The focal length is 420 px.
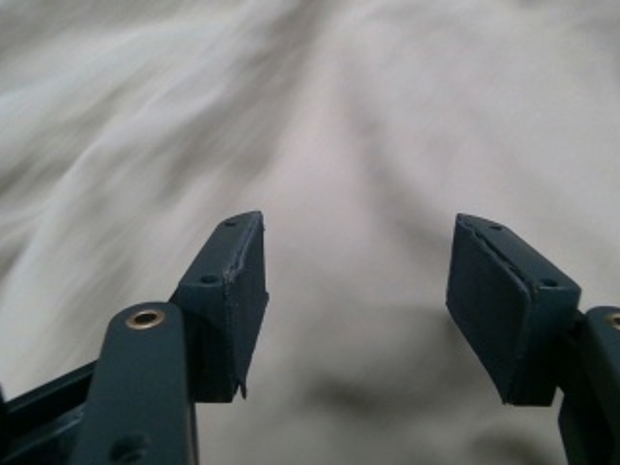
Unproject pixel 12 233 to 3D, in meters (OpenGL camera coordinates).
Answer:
(-0.111, 0.000, -0.160)

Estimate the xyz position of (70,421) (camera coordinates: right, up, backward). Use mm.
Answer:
(-35, -28, -62)

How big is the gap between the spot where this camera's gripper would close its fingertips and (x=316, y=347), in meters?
0.04

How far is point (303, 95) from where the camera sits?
18.6 centimetres

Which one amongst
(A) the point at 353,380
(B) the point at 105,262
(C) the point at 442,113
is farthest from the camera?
(C) the point at 442,113

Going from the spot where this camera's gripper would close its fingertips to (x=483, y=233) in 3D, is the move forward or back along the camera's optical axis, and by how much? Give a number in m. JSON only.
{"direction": "back", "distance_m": 0.020}

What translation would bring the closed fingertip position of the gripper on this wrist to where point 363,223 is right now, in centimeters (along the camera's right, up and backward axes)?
(0.7, 1.0, -3.9)

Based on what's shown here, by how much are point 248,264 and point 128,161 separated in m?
0.10

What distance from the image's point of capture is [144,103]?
18.7 cm

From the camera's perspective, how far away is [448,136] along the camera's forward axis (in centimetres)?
17.1

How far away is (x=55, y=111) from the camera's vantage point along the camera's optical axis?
0.19 m

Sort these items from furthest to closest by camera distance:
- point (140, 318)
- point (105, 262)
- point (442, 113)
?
point (442, 113) → point (105, 262) → point (140, 318)

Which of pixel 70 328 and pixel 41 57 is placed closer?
pixel 70 328

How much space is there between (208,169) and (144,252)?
4.1 centimetres

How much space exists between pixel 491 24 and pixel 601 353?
7.99 inches

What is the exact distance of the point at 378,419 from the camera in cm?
11.9

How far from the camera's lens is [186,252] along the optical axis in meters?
0.14

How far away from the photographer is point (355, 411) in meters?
0.12

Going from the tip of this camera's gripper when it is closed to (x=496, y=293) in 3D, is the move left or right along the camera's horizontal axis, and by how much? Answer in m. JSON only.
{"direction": "right", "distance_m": 0.024}

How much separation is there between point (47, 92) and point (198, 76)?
6.8 cm

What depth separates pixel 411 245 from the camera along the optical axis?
0.14 meters

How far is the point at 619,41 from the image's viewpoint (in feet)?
0.66

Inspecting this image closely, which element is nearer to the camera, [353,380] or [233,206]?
[353,380]

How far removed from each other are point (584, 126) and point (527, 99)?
0.03 m

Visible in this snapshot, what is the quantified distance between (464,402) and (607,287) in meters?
0.07

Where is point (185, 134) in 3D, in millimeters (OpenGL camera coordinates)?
(-52, 41, -176)
